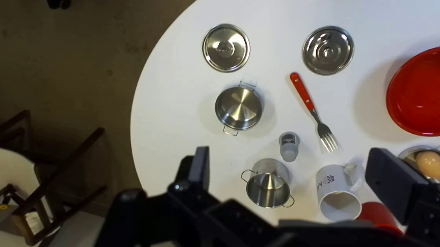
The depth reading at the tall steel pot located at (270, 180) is 25.0 in.
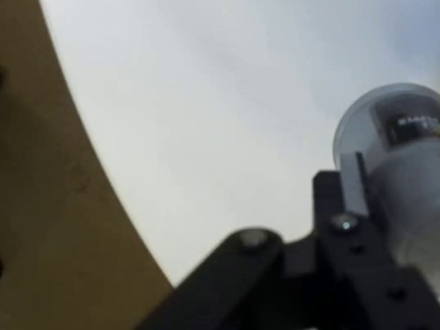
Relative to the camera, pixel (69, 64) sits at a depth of 12.2 in.
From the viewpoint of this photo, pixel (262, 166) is 11.7 in away.
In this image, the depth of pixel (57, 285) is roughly 58.5 in.
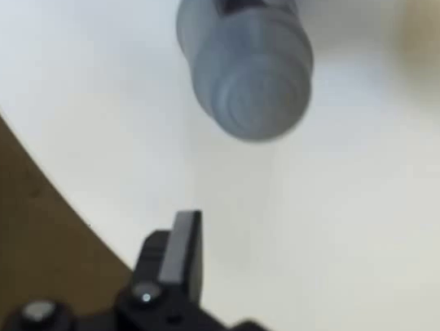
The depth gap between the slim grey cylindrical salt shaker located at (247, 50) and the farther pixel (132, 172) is 4.4 in.
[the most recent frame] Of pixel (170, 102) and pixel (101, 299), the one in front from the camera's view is pixel (170, 102).
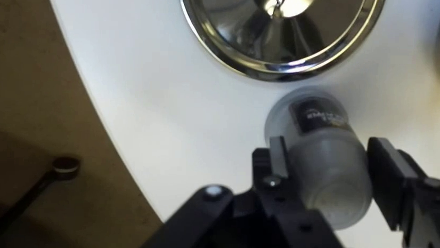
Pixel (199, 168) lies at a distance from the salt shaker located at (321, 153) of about 4.2 in.
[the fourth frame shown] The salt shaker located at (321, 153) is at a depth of 6.2 in.
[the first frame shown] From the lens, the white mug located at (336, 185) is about 21.8 in away.
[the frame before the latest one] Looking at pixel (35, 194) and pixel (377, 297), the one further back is pixel (35, 194).
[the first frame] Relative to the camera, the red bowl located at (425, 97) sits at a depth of 20.6 in.
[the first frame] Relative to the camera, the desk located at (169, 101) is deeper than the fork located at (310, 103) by 4.2 in.
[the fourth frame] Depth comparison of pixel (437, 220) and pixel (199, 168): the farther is pixel (199, 168).
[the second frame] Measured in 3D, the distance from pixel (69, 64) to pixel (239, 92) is 3.4 in.
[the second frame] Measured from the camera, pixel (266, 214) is 12.3 in away.
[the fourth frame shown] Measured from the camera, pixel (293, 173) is 6.4 in away.
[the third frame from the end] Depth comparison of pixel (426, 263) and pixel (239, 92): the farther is pixel (239, 92).
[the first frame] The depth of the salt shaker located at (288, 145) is 23.2 in.
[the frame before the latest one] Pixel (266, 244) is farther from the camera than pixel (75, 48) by 1.7 in.
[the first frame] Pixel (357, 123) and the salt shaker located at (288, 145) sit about 5.8 in from each other.
